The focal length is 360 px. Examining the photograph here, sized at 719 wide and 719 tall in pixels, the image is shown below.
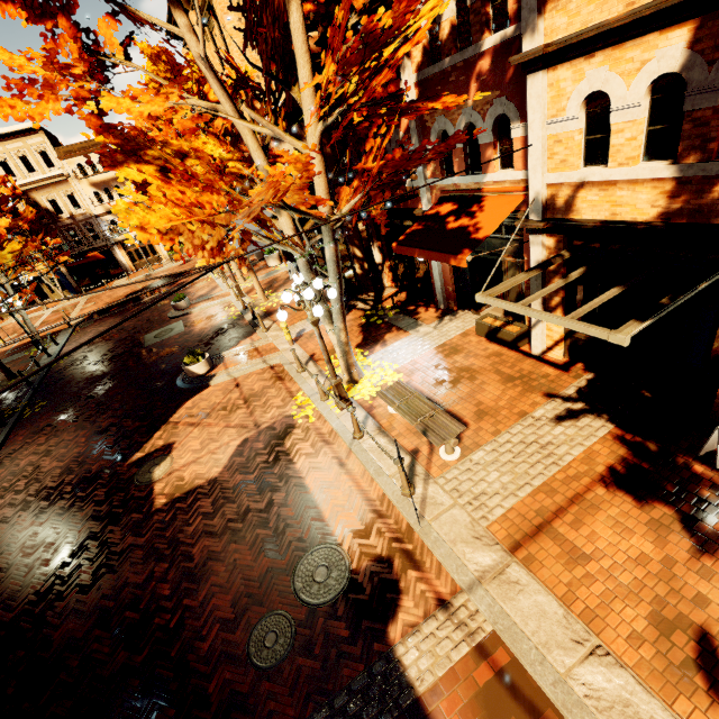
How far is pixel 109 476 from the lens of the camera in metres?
9.85

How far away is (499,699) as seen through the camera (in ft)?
13.9

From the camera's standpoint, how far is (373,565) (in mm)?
5949

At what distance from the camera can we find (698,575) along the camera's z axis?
464 cm

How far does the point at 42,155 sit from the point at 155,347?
100 ft

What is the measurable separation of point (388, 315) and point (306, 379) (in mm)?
4254

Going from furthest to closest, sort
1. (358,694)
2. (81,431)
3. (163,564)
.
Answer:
(81,431), (163,564), (358,694)

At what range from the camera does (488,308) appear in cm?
1220

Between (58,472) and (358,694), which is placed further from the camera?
(58,472)

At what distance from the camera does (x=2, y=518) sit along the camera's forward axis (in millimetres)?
9547

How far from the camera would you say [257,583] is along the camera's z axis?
6207mm

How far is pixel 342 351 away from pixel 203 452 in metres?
4.61

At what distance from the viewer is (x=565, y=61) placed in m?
5.91

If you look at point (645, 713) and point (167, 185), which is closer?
point (645, 713)

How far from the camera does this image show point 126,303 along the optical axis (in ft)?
90.7

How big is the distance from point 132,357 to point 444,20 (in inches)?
689

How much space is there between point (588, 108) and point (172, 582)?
11.2 meters

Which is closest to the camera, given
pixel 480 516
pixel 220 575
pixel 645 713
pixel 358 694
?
pixel 645 713

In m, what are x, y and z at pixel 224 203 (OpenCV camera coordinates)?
(-2.11, -2.43, 5.61)

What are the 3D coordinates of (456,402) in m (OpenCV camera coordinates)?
(2.31, 1.03, 8.54)

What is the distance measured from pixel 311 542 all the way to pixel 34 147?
44.8 meters

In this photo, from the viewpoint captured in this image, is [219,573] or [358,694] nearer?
[358,694]

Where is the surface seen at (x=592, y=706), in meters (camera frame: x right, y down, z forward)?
(2.54, 3.77, 3.91)
